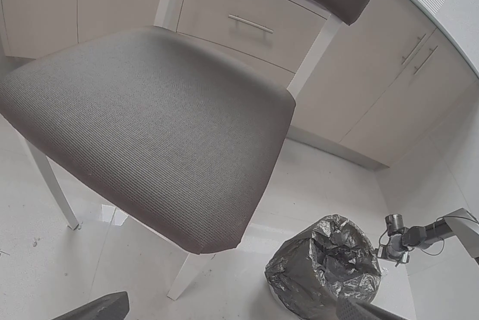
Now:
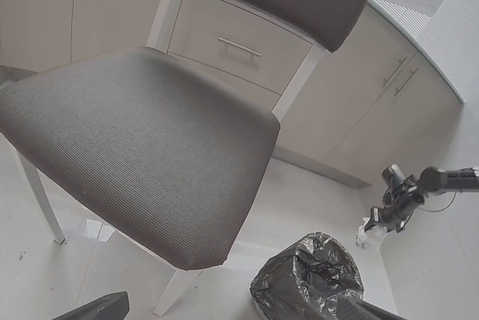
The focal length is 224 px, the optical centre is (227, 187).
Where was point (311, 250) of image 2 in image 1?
[327, 233]
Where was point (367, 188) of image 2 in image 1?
[384, 170]
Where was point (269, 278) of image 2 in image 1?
[284, 261]
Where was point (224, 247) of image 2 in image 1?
[238, 230]
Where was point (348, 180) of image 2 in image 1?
[365, 162]
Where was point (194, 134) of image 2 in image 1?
[204, 111]
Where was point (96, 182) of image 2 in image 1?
[102, 163]
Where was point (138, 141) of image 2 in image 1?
[145, 119]
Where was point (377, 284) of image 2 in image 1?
[393, 270]
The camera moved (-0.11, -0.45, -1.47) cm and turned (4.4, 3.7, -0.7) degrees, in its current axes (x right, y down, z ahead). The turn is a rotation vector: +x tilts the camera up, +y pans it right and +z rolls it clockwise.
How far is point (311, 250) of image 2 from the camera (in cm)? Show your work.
In image 1: (327, 233)
Lens distortion: too large to triangulate
Estimated depth ≈ 50.6 cm
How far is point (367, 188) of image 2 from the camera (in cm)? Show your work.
In image 1: (384, 170)
Lens distortion: too large to triangulate
Estimated depth ≈ 123.4 cm
